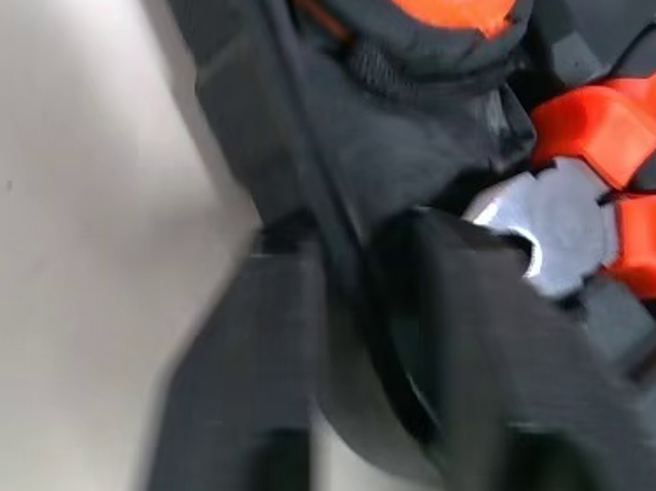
I'm wondering how far point (634, 37) is from point (581, 21). [mm]
18mm.
what's the real distance point (406, 411) to point (234, 86)
a) 111mm b) 53mm
b)
For the log: distance between point (651, 309) and point (83, 293)?
a) 235mm b) 156mm c) 104mm
c)
What's the camera's distance to point (164, 412)?
a) 35mm b) 19mm c) 67mm
c)
point (581, 21) further from lens than point (234, 86)
a) No b) Yes
b)
Tell me: point (406, 411) or point (651, 309), which is nearer the camera?
a) point (651, 309) b) point (406, 411)
b)
